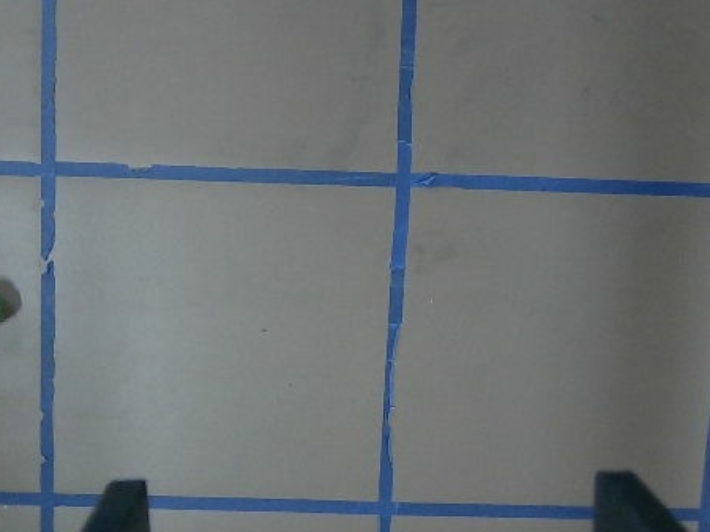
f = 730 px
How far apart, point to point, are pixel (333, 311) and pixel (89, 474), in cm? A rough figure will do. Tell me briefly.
About 21 cm apart.
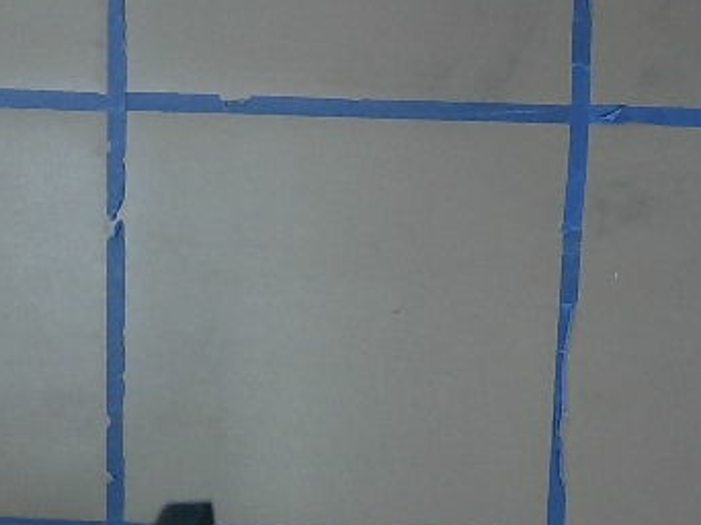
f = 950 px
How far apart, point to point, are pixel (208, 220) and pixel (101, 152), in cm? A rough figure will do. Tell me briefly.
About 7 cm apart.
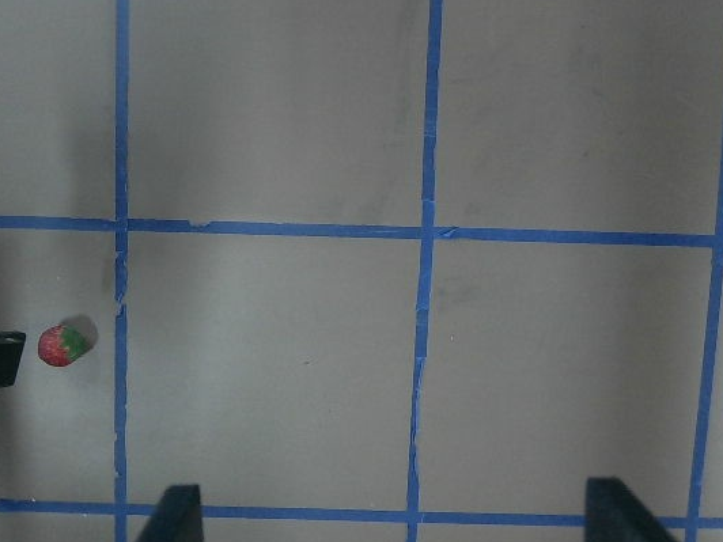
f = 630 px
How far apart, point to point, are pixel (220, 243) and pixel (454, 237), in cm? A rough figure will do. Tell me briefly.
About 19 cm apart.
